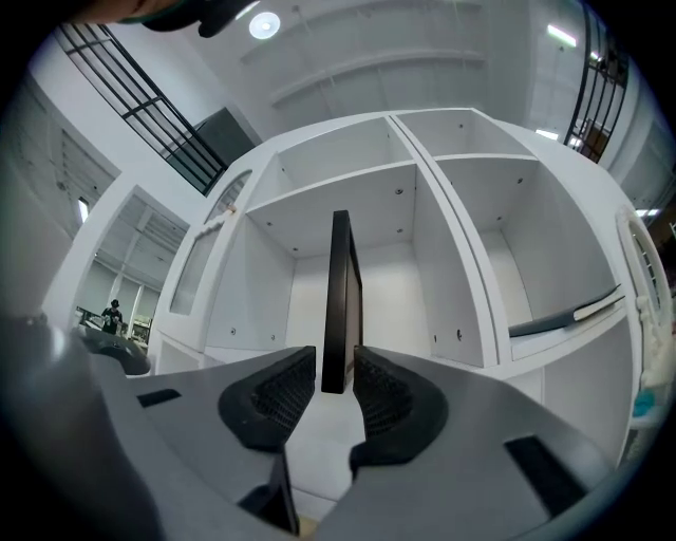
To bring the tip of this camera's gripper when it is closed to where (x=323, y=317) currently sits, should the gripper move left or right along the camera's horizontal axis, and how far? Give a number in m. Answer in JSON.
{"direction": "left", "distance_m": 0.027}

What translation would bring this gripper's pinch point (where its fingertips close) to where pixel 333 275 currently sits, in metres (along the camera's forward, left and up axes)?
(0.023, -0.005, 0.047)

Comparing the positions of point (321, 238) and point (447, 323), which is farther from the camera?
point (321, 238)

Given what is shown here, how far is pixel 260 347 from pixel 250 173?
0.55 metres

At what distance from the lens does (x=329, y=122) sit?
50.68 inches

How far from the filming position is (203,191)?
1674mm

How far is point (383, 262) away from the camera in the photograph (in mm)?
440

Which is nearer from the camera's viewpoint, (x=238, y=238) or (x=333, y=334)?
(x=333, y=334)

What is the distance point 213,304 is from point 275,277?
19.9cm

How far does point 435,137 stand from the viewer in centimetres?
39.4

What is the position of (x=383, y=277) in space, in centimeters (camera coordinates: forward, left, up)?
(42.2, -13.0, -2.6)

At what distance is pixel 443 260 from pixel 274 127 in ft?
13.37

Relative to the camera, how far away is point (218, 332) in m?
0.25

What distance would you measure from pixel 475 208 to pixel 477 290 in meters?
0.31

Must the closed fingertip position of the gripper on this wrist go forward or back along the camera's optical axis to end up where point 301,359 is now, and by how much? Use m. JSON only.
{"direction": "back", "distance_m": 0.019}

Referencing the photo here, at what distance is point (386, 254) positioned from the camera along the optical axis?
44.7 cm

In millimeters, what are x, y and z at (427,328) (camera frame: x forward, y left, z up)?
(328, -213, -140)

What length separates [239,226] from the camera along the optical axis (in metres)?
0.33

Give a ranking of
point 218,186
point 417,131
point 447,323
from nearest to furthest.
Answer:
1. point 447,323
2. point 417,131
3. point 218,186

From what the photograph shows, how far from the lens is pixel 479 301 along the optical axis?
12.4cm

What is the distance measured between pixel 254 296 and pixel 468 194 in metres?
0.54

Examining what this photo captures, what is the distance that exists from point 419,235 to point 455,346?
24.0cm

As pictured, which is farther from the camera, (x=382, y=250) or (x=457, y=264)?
(x=382, y=250)

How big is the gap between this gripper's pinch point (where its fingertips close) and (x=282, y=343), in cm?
38.1

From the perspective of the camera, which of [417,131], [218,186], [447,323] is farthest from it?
[218,186]

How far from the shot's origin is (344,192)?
306mm

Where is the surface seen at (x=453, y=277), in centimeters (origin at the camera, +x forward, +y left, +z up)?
(17.4, -14.9, -1.2)
